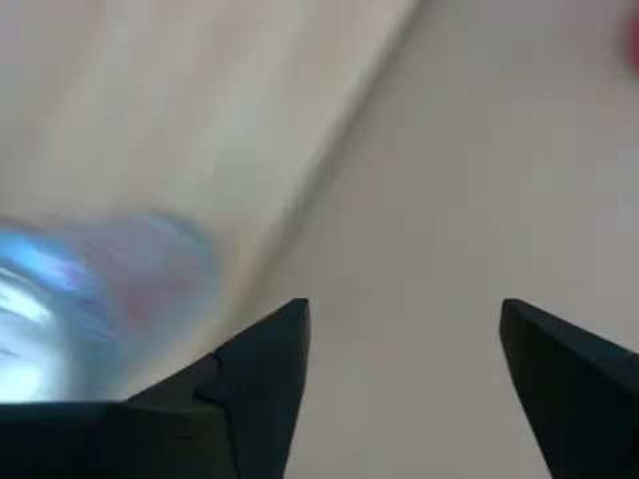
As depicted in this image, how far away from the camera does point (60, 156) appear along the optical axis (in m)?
0.217

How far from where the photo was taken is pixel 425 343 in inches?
10.74

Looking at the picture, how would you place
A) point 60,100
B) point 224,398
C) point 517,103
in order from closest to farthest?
point 224,398 < point 60,100 < point 517,103

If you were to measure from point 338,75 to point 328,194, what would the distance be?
0.242 feet

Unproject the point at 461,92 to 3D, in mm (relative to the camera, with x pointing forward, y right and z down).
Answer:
(262, 89, -92)

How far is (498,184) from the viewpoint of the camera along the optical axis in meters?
0.265

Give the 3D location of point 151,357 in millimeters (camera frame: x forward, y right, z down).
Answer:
(225, -84, 59)

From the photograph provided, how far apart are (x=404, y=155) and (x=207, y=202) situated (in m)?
0.122

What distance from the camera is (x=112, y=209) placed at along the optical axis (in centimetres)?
21.9

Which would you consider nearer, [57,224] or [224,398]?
[224,398]

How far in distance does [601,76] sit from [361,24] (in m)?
0.166

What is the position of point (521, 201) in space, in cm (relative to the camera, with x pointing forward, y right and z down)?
(26.6, 13.0, -2.5)

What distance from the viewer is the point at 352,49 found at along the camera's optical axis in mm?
218

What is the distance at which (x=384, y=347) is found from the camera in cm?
27.3

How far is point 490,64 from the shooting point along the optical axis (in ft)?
0.855

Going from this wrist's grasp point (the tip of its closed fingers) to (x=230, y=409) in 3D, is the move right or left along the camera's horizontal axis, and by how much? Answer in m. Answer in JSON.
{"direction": "left", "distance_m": 0.034}

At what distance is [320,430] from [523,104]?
24.6cm

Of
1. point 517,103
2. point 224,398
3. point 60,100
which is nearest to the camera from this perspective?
point 224,398

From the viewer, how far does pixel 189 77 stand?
0.216 metres

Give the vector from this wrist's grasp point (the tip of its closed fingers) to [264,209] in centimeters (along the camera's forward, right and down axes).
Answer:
(11.3, -4.9, -3.6)

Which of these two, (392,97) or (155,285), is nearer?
(155,285)

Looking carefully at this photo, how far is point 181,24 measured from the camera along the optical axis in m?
0.215

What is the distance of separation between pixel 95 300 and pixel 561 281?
0.273 m

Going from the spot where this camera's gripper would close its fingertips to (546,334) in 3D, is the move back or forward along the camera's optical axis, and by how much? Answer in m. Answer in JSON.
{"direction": "back", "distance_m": 0.029}

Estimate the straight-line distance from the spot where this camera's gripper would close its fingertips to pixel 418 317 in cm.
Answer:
17.2

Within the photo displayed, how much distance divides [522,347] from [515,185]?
20.3 cm
